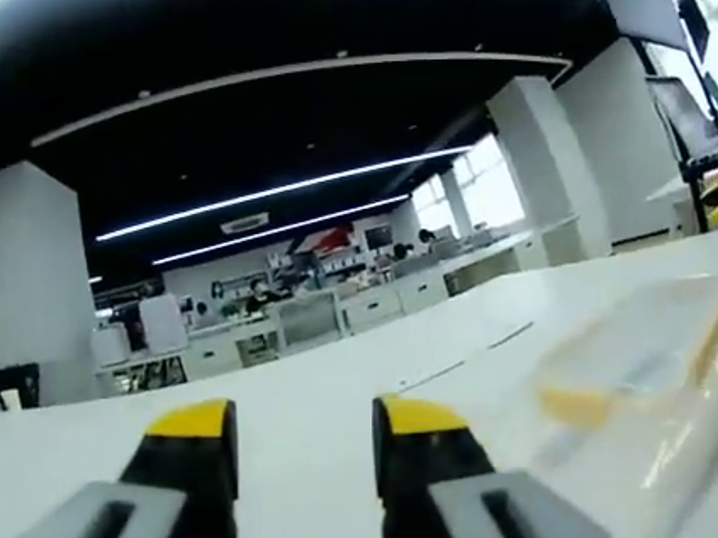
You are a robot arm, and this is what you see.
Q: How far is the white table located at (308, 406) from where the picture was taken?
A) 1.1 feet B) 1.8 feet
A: B
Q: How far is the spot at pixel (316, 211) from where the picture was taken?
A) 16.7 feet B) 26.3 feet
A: A
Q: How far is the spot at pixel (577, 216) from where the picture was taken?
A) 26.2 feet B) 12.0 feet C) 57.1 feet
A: B
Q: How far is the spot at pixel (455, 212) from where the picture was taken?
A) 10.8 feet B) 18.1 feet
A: B
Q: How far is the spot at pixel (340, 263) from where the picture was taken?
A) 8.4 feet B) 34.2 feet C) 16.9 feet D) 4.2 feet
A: C
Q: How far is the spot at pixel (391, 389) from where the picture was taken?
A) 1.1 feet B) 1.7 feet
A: B
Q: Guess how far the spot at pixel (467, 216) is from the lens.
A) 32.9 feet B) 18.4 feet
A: B
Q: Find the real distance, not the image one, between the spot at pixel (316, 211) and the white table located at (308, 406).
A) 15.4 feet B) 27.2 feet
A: A
